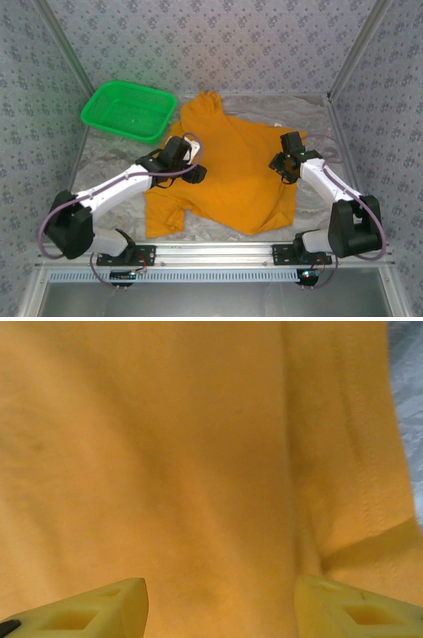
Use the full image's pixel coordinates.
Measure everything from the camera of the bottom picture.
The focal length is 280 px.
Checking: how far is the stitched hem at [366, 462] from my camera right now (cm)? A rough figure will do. 13 centimeters
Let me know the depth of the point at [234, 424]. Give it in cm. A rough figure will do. 15 centimeters
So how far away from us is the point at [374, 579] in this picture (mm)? 138 millimeters
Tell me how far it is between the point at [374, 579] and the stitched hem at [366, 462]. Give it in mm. 60 millimeters
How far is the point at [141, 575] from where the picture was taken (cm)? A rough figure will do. 17 centimeters
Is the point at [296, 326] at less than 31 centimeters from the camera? yes
